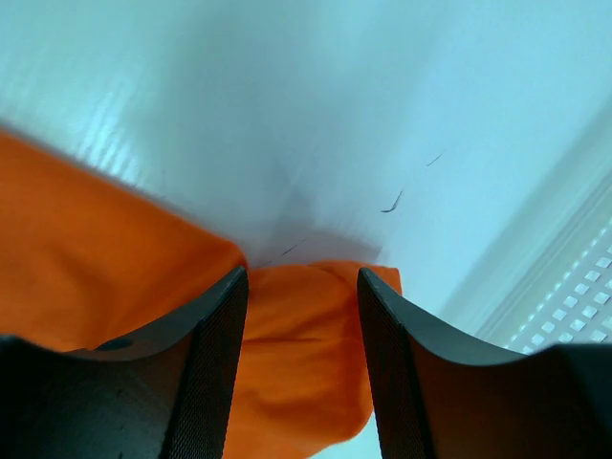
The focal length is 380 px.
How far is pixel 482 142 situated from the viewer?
19.7 centimetres

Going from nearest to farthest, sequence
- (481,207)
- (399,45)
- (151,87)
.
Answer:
(151,87), (399,45), (481,207)

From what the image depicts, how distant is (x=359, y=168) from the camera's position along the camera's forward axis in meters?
0.180

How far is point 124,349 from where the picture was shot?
2.70 inches

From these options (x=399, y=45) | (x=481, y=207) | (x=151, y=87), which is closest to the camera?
(x=151, y=87)

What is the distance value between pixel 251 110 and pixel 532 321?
23.1 centimetres

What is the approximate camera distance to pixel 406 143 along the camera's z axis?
0.602 ft

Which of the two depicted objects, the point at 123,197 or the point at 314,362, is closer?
the point at 123,197

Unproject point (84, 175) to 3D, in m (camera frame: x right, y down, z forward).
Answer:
(-0.085, -0.020, 0.141)

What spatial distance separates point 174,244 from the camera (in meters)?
0.159

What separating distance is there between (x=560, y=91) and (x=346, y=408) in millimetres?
203

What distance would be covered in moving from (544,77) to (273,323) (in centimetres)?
18.7

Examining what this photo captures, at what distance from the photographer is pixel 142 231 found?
0.153 meters

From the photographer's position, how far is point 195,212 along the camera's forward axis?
163 millimetres

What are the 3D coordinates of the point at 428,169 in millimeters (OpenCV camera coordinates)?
(63, -31, 193)

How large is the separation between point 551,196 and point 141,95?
0.232m

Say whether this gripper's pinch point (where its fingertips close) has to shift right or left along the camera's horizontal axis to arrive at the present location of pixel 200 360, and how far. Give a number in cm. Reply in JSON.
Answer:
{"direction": "left", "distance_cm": 2.1}

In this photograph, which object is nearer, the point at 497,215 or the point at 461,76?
the point at 461,76

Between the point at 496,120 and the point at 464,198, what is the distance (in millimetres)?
43

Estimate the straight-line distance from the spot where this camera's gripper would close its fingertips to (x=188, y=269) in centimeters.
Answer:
5.1

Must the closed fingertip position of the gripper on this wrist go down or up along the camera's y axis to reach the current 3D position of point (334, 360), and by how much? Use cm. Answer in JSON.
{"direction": "down", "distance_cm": 4.5}

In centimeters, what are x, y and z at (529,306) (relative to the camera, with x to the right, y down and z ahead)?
(15.3, 5.3, 25.6)

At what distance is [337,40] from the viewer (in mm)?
156

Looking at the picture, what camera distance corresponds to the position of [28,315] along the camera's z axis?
0.482 ft

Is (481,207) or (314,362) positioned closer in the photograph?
(314,362)

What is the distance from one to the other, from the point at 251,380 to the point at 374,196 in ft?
0.345

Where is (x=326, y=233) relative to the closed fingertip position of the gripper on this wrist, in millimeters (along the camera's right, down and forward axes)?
(12, -16, 38)
